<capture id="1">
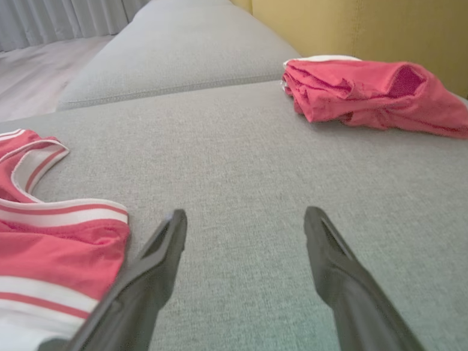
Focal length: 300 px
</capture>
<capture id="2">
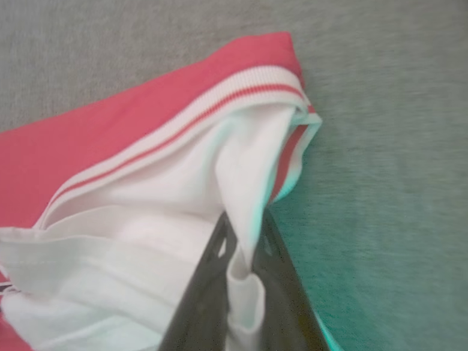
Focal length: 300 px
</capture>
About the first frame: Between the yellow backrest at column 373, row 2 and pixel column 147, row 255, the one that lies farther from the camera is the yellow backrest at column 373, row 2.
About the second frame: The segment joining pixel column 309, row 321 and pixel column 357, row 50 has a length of 117 mm.
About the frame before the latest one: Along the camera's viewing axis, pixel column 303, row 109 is 292 mm out.
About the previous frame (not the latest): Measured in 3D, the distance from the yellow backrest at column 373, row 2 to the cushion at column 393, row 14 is 43 mm.
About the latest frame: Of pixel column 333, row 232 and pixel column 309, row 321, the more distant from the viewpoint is pixel column 333, row 232.
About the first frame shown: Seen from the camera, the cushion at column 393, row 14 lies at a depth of 521 mm.
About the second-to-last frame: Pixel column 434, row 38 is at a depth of 545 mm.
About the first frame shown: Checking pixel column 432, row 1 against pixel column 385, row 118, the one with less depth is pixel column 385, row 118.
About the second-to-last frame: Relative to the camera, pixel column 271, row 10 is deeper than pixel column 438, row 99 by 832 mm.
